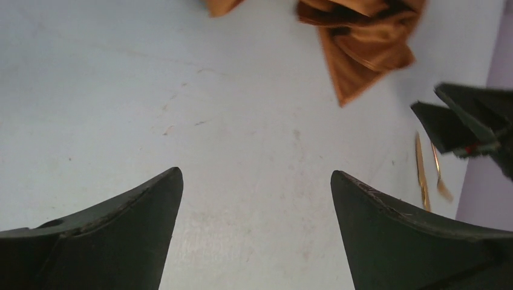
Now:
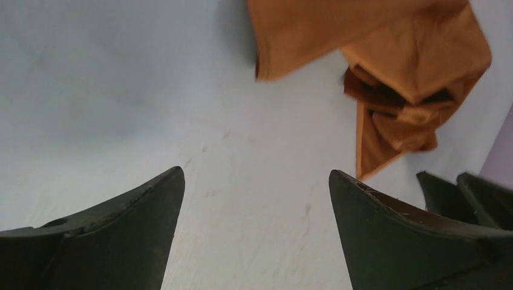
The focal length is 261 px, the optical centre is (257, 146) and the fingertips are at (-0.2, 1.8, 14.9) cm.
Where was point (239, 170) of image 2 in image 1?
[219, 100]
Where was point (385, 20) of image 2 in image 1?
out of view
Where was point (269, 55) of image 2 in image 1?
out of view
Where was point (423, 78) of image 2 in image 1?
out of view
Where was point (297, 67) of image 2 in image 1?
[241, 0]
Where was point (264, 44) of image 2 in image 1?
out of view
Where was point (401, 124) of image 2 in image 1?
[368, 44]
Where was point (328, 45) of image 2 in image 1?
out of view
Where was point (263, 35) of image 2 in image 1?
out of view
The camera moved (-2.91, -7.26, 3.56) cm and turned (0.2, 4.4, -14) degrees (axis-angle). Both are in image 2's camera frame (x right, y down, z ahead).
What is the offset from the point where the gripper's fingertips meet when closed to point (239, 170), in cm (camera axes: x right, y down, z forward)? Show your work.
In image 1: (219, 100)
Lens distortion: small
Corrected for the turn = (219, 100) rotated by (-0.2, -4.4, 14) degrees = (211, 90)
Parallax in y = 90 - 170 = -80 px
Pixels from centre = 90 - 146 = -56 px
Depth = (focal length * move down - pixels from centre * move ahead) / parallax = (261 * (-7.26) - (-56) * 3.56) / (-80) = (-1894.86 - (-199.36)) / (-80) = -1695.5 / (-80) = 21.2 cm
Right of the camera = (x - centre x) * depth / focal length = (239 - 257) * 21.2 / 261 = -1.5 cm
Down from the camera = (y - centre y) * depth / focal length = (170 - 146) * 21.2 / 261 = 1.9 cm
Offset = (right, down, depth) - fingertips = (-1.5, 1.9, 21.2) - (-0.2, 1.8, 14.9) = (-1.3, 0.1, 6.3) cm
Between the fingers? no
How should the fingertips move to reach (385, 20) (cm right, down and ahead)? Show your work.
In image 1: out of view, so can't triangulate
Depth ~ 20.5 cm
Right of the camera = (x - centre x) * depth / focal length = (385 - 257) * 20.5 / 261 = 10.1 cm
Down from the camera = (y - centre y) * depth / focal length = (20 - 146) * 20.5 / 261 = -9.9 cm
Offset = (right, down, depth) - fingertips = (10.1, -9.9, 20.5) - (-0.2, 1.8, 14.9) = (10.3, -11.7, 5.6) cm
Between the fingers? no
